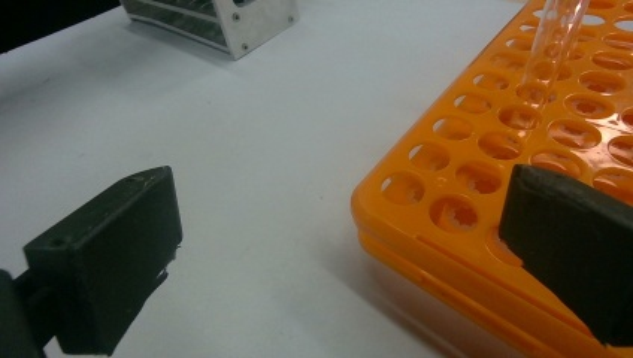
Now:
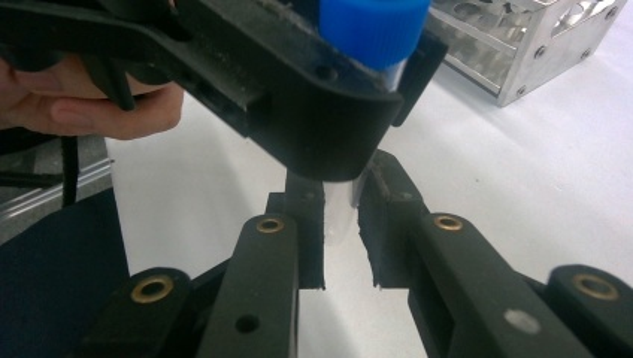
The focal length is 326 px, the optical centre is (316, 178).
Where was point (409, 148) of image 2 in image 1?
[169, 97]
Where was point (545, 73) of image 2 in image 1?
[259, 33]
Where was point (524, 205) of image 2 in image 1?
[235, 107]
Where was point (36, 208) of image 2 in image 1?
out of view
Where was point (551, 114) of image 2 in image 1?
[265, 56]
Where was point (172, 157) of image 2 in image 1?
out of view
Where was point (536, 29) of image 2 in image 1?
[216, 0]
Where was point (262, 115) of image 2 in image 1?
moved
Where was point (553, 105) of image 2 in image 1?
[268, 51]
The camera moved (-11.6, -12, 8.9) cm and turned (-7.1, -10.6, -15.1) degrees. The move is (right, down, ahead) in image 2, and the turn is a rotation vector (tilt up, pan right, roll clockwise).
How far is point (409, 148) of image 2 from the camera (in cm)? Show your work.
In image 1: (169, 97)
Lens distortion: small
With the camera's turn undone = (169, 97) rotated by (7.1, 10.6, 15.1) degrees = (262, 31)
Disparity in x = 262 - 409 = -147 px
Pixels from centre = 262 - 316 = -54 px
Depth = (focal length * move right - pixels from centre * move ahead) / disparity = (326 * (-11.6) - (-54) * 8.9) / (-147) = (-3781.6 - (-480.6)) / (-147) = -3301 / (-147) = 22.5 cm
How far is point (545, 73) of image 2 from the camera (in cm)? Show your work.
In image 1: (259, 33)
Lens distortion: small
With the camera's turn undone = (259, 33) rotated by (7.1, 10.6, 15.1) degrees = (365, -20)
Disparity in x = 365 - 545 = -180 px
Pixels from centre = 365 - 316 = 49 px
Depth = (focal length * move right - pixels from centre * move ahead) / disparity = (326 * (-11.6) - 49 * 8.9) / (-180) = (-3781.6 - 436.1) / (-180) = -4217.7 / (-180) = 23.4 cm
